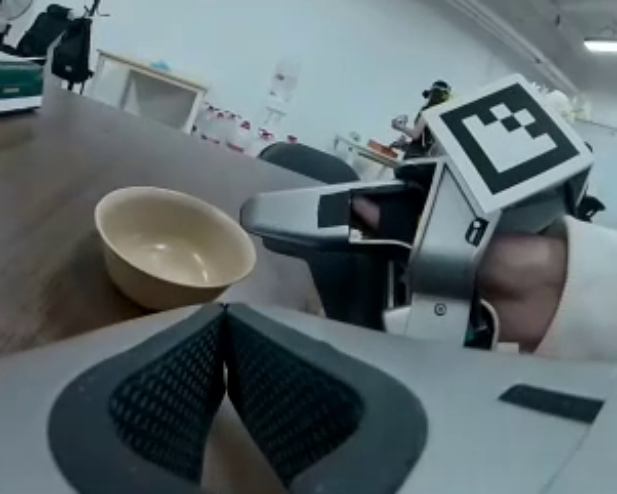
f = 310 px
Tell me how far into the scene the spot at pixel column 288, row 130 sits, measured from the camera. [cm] Somewhere near 319.9 centimetres.
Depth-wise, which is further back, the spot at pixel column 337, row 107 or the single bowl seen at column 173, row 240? The farther one is the spot at pixel column 337, row 107.
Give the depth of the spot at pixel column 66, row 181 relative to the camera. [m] Its depth is about 0.245 metres.
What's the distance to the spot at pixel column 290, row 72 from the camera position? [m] Estimated at 2.925 metres.
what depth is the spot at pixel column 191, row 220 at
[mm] About 249 millimetres from the camera.
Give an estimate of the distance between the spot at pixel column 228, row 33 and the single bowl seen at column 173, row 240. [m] Approximately 3.219 metres.
